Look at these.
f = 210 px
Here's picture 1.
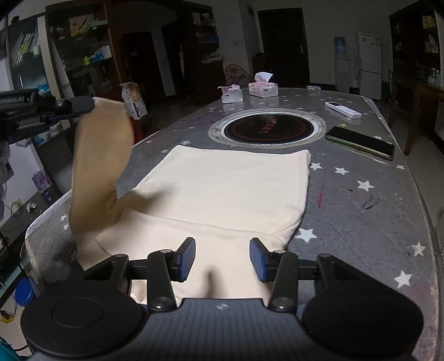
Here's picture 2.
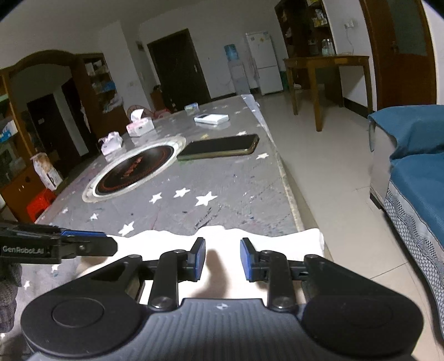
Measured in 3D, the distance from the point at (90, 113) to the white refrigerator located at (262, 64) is 3596 millimetres.
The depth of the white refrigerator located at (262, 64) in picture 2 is 3664 millimetres.
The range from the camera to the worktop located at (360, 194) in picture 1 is 254 millimetres.
